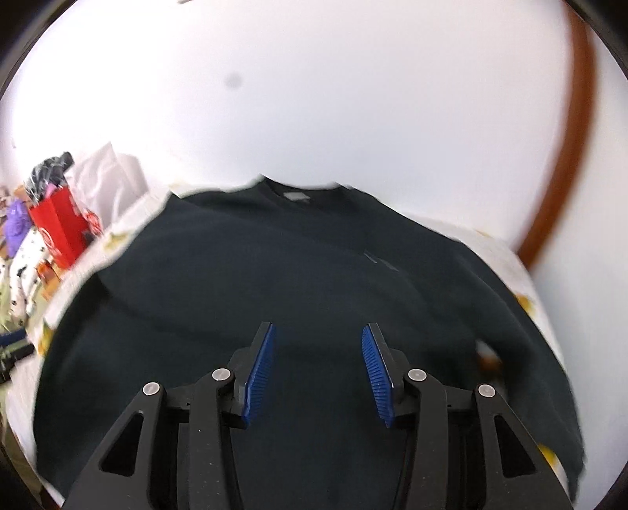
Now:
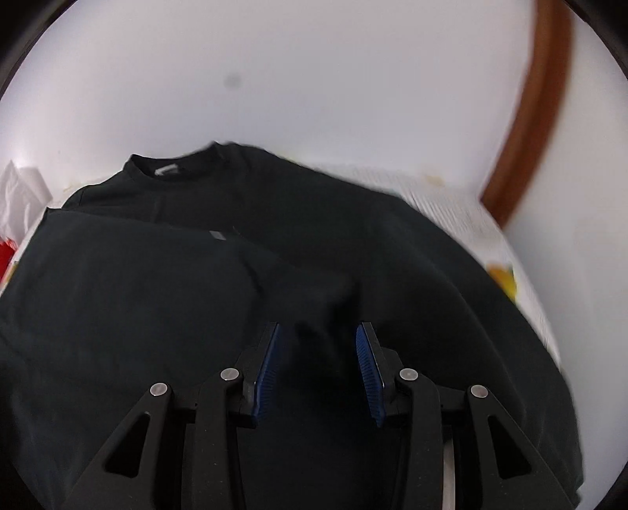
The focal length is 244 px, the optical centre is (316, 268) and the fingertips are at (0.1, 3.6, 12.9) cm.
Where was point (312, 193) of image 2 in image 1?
[409, 237]
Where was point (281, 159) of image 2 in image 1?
[389, 208]
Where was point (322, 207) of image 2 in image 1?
[416, 247]
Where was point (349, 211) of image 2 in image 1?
[433, 252]
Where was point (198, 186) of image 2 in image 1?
[325, 215]
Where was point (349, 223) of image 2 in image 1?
[433, 259]
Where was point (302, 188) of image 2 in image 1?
[402, 232]
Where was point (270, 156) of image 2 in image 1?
[378, 204]
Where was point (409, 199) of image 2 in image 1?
[470, 246]
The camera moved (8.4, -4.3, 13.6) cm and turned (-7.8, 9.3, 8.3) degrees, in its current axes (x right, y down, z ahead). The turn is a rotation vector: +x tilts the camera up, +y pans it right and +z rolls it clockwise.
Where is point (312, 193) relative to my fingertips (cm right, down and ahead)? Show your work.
Match in image 1: (409, 237)
Lens distortion: too large to triangulate
Depth ~ 27.8 cm
Right of the camera ~ -0.5 cm
Down from the camera ~ -8.9 cm
From the fingertips = (right, down, depth) - fingertips = (-0.5, -8.9, 27.8) - (0.1, 3.6, 12.9) = (-0.6, -12.5, 14.9) cm
Would the fingertips close on that exact spot? no
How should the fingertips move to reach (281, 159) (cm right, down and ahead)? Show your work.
Match in image 1: (389, 208)
Lens distortion: too large to triangulate
Depth ~ 31.1 cm
Right of the camera ~ -4.9 cm
Down from the camera ~ -15.1 cm
From the fingertips = (right, down, depth) - fingertips = (-4.9, -15.1, 31.1) - (0.1, 3.6, 12.9) = (-5.0, -18.7, 18.2) cm
Would the fingertips close on that exact spot? no
